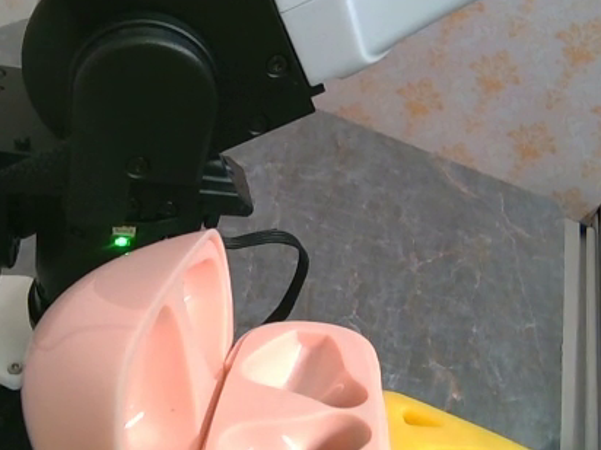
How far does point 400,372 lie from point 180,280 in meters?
0.371

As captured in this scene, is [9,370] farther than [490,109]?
No

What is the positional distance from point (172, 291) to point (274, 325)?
25mm

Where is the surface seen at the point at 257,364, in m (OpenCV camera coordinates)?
(-0.006, 0.019, 0.080)

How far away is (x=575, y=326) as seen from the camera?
51.6 cm

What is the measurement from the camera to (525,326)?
0.483 metres

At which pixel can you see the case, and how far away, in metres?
(261, 446), 0.064 metres

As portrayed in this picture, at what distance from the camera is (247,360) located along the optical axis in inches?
3.12

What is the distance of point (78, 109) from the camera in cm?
12.9

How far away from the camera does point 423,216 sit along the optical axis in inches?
22.66

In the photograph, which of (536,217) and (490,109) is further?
(490,109)

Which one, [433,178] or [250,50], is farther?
[433,178]

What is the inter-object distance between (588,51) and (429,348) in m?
0.389

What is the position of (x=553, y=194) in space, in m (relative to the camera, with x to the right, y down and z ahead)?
(0.309, -0.038, 0.708)

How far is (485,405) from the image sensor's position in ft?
1.346

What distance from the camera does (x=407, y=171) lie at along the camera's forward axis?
2.094ft

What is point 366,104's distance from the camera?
2.432 ft

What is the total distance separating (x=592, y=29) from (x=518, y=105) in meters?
0.108
